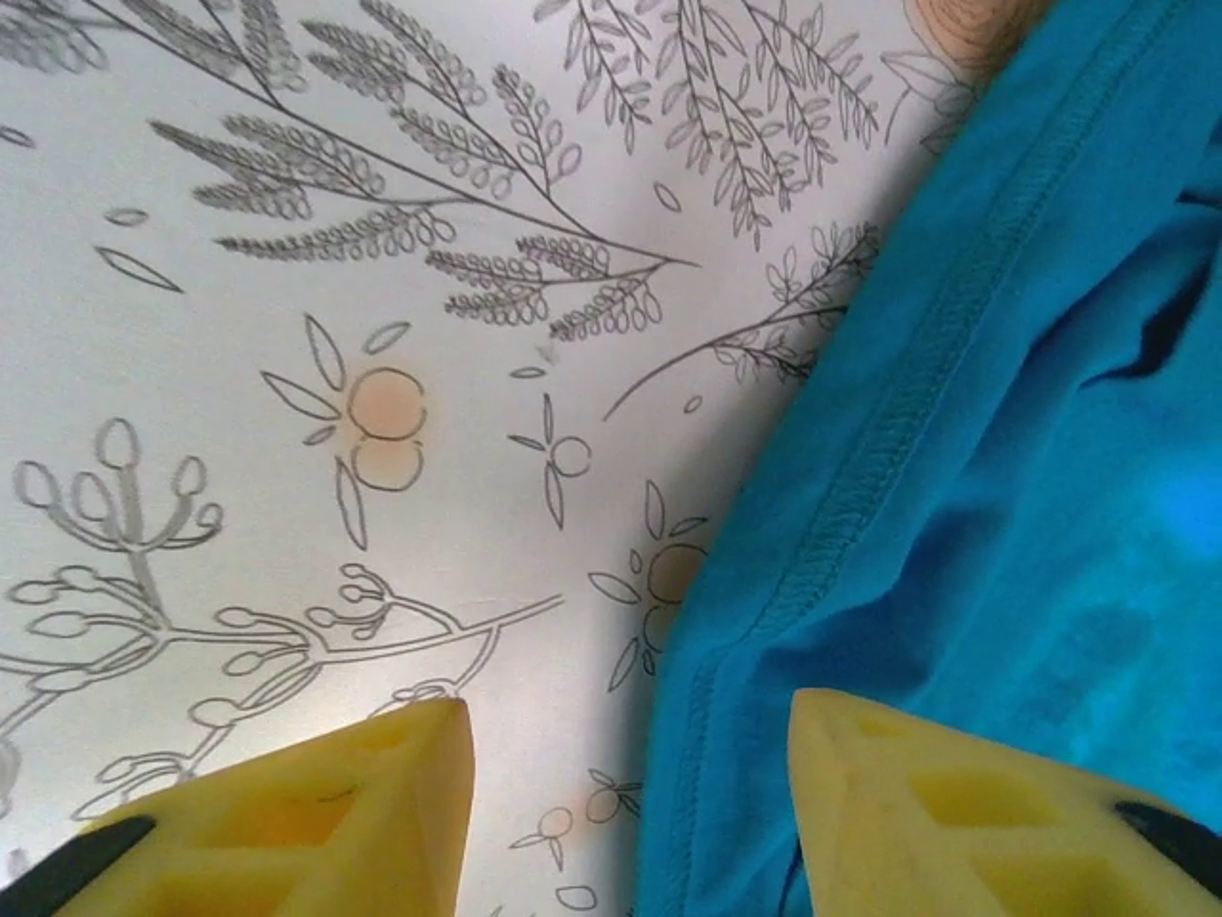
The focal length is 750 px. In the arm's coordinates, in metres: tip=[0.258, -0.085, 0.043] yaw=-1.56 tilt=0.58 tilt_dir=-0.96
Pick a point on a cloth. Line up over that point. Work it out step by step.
Cloth: at (969, 539)
Where the gripper would land: (540, 651)
Gap right in the image ≈ 0.081 m
Gap up in the image ≈ 0.011 m
Image right, in the arm's axes = (cos(yaw), sin(yaw)) = (cos(-1.56), sin(-1.56)) = (0.011, -1.000)
Image up, in the arm's axes = (-sin(yaw), cos(yaw)) = (1.000, 0.011)
Move = gap right × image right + gap up × image up = 0.081 × (0.011, -1.000) + 0.011 × (1.000, 0.011) = (0.012, -0.081) m
New position = tip + move = (0.258, -0.085) + (0.012, -0.081) = (0.270, -0.166) m
Length of the move = √(0.012² + (-0.081)²) = 0.082 m
Already lined up (within 0.02 m)? 0.082 ≥ 0.02, so no
